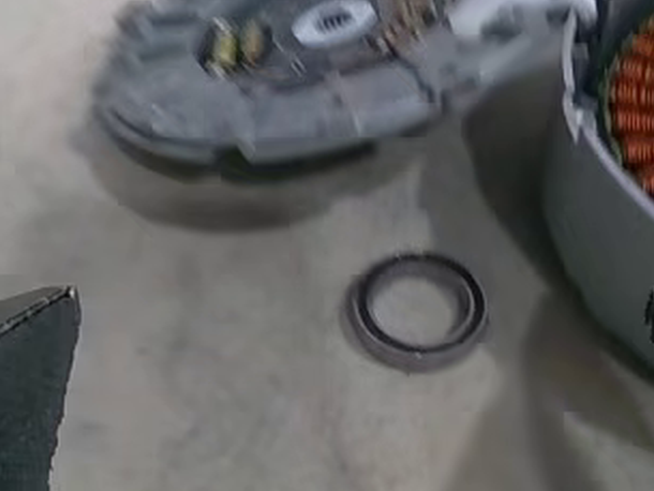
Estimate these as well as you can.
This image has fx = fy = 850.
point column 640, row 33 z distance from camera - 14.5 cm
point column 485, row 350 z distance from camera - 12.8 cm
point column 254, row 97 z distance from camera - 14.8 cm
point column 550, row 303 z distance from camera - 13.3 cm
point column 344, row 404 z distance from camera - 12.3 cm
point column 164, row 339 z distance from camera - 13.2 cm
